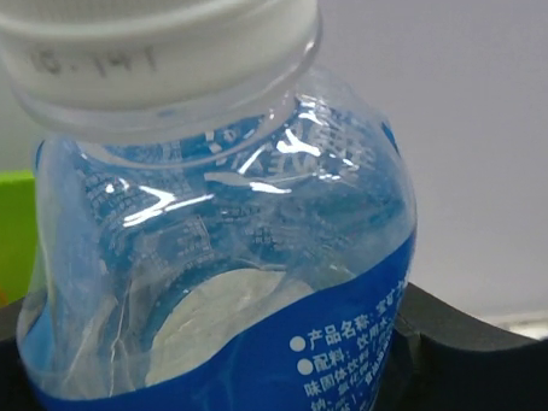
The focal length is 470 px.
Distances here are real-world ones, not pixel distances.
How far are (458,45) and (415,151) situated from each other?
5.25 inches

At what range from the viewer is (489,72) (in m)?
0.526

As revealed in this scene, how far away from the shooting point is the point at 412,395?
71 millimetres

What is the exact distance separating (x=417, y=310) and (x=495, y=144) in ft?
1.842

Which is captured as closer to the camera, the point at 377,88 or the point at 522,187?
the point at 377,88

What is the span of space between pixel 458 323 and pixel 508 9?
0.508 metres

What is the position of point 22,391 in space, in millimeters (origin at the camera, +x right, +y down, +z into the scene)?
(-37, 28, 70)

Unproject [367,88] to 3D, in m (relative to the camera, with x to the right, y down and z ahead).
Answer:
(0.104, -0.131, 0.525)

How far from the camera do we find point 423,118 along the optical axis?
0.555m

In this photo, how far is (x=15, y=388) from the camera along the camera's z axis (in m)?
0.066

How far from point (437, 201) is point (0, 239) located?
1.690 feet

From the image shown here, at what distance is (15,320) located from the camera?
0.083 m

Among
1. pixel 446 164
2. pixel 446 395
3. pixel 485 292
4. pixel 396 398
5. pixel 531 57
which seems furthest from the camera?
pixel 485 292

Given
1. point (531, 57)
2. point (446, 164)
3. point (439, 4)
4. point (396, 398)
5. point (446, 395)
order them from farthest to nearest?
point (446, 164)
point (531, 57)
point (439, 4)
point (396, 398)
point (446, 395)

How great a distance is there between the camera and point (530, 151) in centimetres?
59.4

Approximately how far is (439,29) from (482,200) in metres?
0.250

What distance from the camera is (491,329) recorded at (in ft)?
0.254

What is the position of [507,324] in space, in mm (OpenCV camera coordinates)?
(372, 190, 767)

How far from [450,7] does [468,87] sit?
0.098 m

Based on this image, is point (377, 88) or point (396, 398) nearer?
point (396, 398)

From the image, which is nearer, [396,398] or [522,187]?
[396,398]

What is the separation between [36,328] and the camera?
7.6 centimetres

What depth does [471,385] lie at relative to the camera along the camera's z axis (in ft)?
0.169
